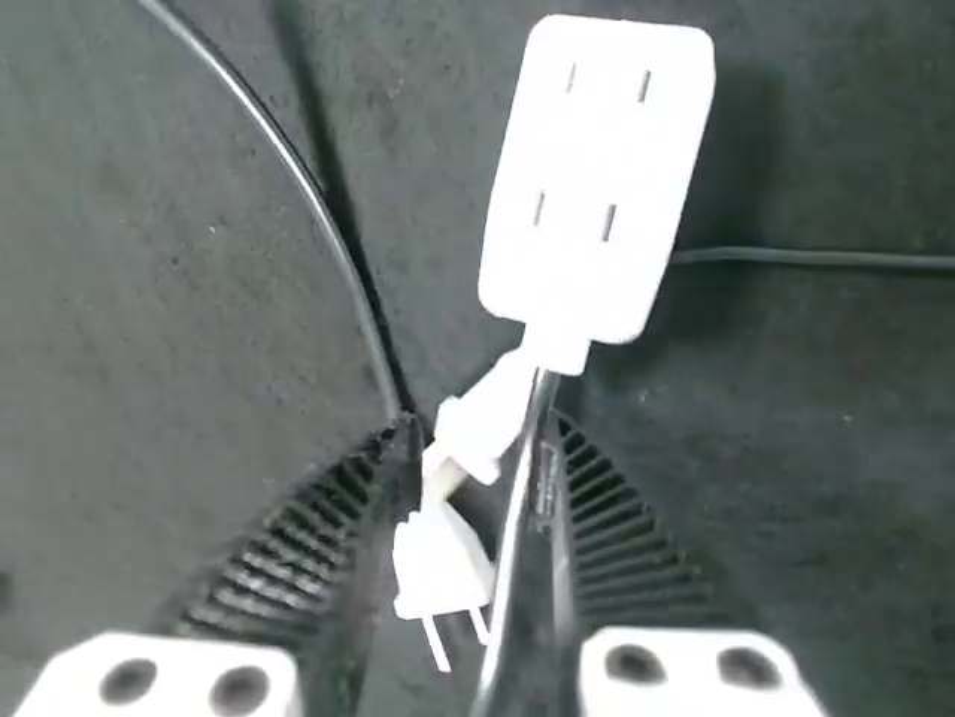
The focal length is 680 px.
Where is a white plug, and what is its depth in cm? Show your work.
Location: (442, 566)
Edge pixels: (398, 616), (484, 551)
Span in pixels = sqrt((484 - 398)**2 + (616 - 551)**2) = 108 px
Actual span ~ 2.5 cm
Distance = focal length * actual span / span in pixels = 680 * 2.5 / 108 = 15.7 cm
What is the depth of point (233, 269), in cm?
16.4
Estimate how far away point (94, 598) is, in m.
0.211
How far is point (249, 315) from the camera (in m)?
0.165
